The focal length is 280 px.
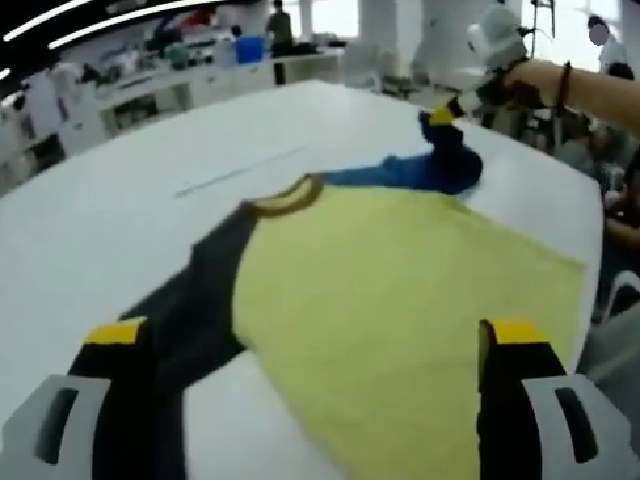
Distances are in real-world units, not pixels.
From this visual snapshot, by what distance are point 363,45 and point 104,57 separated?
551.7cm

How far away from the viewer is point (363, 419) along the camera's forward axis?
179mm

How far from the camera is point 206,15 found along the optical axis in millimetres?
4240

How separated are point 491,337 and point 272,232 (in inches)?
11.40

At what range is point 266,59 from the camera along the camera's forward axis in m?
2.160

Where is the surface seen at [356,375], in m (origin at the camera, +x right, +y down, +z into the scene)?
(0.029, 0.112, 0.207)

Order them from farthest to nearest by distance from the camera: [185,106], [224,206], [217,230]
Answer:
[185,106]
[224,206]
[217,230]

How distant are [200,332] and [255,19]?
22.673 ft

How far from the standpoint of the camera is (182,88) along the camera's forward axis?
1.985 m

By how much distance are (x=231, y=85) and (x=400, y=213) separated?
2.235m

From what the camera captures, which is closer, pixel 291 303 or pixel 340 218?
pixel 291 303

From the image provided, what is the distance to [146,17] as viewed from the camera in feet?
11.825

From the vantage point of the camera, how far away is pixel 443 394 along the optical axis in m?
0.185

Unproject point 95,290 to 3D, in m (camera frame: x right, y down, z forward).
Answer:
(-0.285, 0.076, 0.267)

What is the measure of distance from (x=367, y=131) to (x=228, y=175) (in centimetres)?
33.0

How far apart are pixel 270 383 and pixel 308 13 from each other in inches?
258.34

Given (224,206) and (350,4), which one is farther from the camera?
(350,4)

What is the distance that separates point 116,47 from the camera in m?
3.577

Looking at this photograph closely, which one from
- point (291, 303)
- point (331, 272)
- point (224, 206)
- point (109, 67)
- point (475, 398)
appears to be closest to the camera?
point (475, 398)

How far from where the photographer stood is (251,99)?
0.917 meters

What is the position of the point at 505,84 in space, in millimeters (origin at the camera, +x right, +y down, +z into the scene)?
(226, -177, 240)

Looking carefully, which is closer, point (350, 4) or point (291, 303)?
point (291, 303)

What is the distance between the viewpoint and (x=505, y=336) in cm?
7.6
